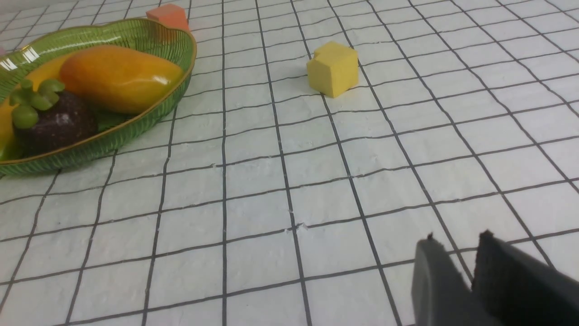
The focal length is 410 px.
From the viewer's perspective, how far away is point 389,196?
0.300 meters

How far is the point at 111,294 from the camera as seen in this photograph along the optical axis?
27.1 cm

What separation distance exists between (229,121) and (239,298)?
0.189 m

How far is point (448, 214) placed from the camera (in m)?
0.281

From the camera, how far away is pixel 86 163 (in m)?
0.373

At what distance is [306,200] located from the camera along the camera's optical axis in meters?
0.307

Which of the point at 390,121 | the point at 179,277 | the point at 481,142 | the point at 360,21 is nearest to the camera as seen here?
the point at 179,277

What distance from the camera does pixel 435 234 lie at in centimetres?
27.1

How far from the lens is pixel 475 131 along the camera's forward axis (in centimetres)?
33.9

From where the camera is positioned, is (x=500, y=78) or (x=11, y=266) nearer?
(x=11, y=266)

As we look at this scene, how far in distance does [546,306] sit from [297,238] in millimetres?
210

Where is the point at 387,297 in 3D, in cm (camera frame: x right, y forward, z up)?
(5.3, 24.3, -7.5)

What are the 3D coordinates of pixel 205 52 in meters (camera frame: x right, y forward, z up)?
(-0.114, 0.504, 0.145)

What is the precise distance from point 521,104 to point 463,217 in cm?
14.3

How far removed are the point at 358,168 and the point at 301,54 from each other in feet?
0.668

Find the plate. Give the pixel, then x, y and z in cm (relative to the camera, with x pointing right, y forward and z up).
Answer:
(90,149), at (-17.5, 34.8, 1.8)

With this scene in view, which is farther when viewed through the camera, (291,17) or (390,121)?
(291,17)

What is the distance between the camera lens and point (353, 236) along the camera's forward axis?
278 millimetres
